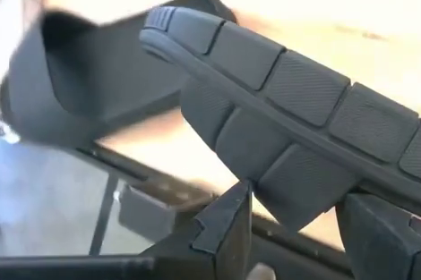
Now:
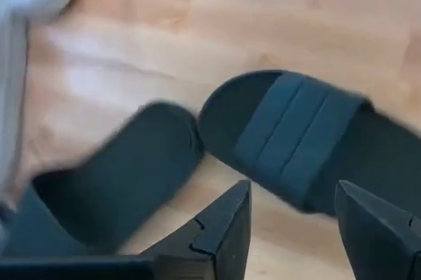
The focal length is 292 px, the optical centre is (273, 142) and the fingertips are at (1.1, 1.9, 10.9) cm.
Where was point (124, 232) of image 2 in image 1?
[118, 120]
